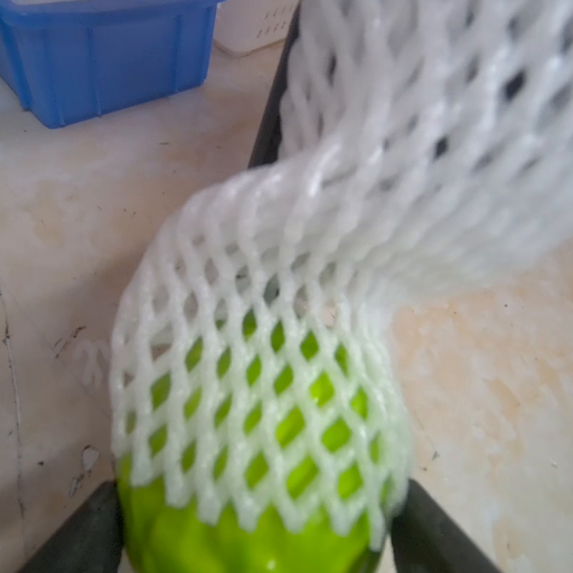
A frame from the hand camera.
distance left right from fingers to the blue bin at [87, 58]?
Left 8.8cm.
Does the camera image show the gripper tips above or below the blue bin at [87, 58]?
Below.
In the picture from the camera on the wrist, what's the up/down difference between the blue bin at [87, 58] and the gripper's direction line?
Up 10.3cm.
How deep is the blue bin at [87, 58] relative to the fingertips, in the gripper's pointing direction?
16.2cm.
